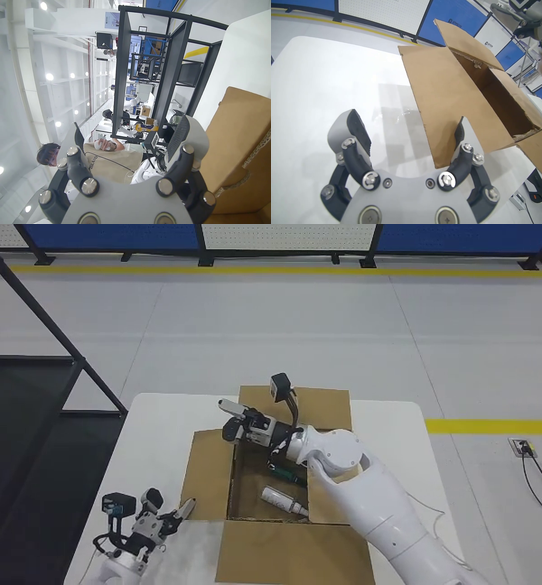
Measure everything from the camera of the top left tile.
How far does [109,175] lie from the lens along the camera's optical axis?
74.6 cm

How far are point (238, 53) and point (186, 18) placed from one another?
12.01 inches

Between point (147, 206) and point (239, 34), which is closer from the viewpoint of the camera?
point (147, 206)

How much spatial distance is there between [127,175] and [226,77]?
80.0 centimetres

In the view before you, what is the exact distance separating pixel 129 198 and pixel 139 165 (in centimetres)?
80.6

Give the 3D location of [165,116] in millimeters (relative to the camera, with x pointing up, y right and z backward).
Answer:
(-30, 203, -666)

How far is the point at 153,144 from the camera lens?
13.71 inches

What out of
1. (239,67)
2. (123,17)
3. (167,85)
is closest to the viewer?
(239,67)

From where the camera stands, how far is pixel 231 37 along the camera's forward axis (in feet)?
1.075

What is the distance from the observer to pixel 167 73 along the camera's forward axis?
2.418ft

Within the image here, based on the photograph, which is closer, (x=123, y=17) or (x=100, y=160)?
(x=123, y=17)

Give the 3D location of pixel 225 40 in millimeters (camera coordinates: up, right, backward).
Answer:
(279, 352, -357)

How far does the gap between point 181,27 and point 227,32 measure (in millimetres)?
298

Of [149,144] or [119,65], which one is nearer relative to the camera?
[149,144]

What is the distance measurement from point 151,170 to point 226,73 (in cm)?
45.4

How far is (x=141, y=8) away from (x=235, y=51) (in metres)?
0.418

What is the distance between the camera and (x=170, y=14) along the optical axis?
0.427 m

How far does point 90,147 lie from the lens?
864mm

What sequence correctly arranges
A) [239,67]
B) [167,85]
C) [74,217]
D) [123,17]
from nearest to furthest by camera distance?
[74,217] → [239,67] → [123,17] → [167,85]

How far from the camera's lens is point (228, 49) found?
342 mm

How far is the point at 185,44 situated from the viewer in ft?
1.661

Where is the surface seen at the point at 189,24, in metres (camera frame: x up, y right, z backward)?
(0.431, 0.274, -0.467)

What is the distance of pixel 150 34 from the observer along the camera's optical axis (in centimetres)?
72.5
